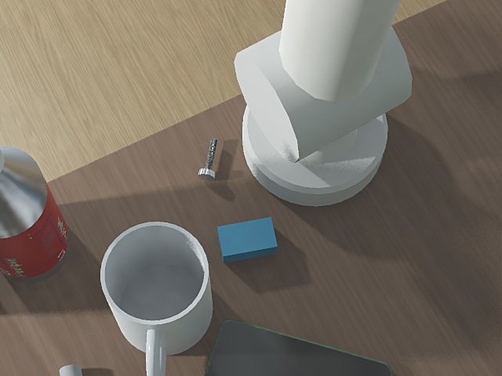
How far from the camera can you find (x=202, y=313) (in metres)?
0.753

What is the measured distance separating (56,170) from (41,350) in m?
0.754

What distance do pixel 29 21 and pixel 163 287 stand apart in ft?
3.066

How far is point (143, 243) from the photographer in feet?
2.522

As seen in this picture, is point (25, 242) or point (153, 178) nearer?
point (25, 242)

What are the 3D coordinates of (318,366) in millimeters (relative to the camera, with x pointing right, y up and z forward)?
(53, -142, 787)

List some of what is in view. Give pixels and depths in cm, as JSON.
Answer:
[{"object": "bolt", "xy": [207, 170], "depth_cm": 84.6}]

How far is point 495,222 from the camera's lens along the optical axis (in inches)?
33.23

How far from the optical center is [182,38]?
1.617 metres

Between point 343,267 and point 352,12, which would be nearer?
point 352,12

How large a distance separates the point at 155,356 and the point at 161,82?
921 mm

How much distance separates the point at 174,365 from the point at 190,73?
86.3cm

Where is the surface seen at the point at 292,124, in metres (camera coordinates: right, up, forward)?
(0.030, 0.046, 0.715)

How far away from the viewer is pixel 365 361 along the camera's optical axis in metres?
0.788

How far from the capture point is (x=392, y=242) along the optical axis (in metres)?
0.836

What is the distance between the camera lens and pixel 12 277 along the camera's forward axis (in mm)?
815

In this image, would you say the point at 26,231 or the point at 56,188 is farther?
the point at 56,188

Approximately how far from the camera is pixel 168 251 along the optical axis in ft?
2.596
